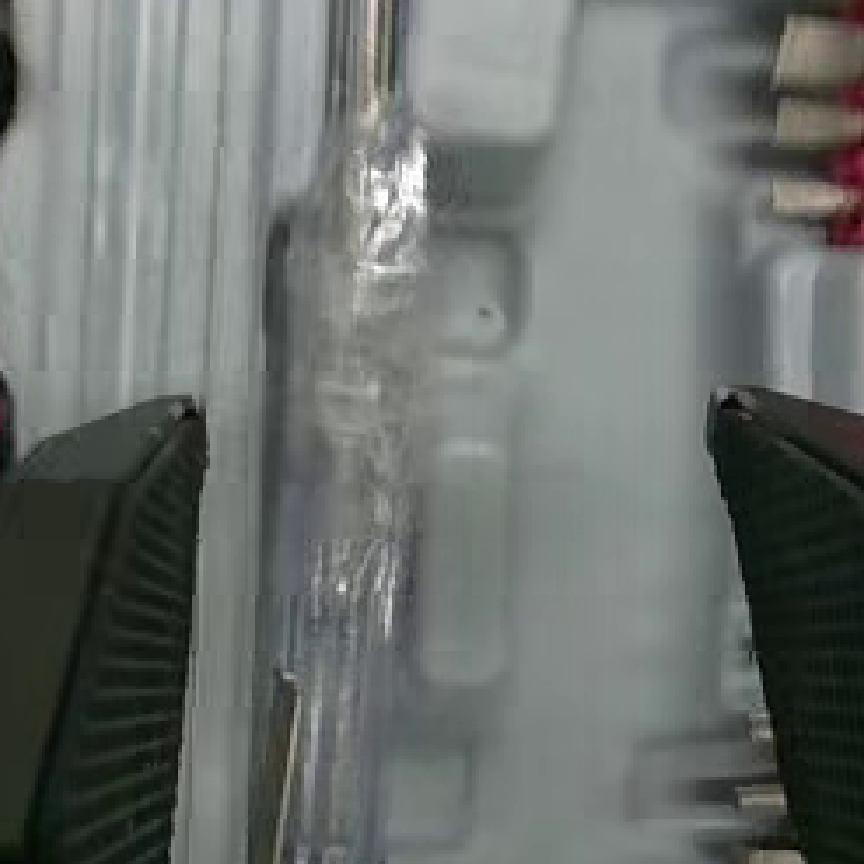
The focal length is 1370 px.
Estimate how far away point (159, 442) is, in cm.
10.9
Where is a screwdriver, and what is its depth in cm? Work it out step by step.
Position in the image: (348, 491)
Endpoints: (285, 267), (422, 275)
Span in pixels = sqrt((422 - 285)^2 + (275 - 267)^2) = 137 px
Physical span ≈ 1.3 cm
Distance = focal length * physical span / span in pixels = 1370 * 1.3 / 137 = 13.0 cm
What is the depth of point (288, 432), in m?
0.134
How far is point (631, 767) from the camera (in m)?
0.141
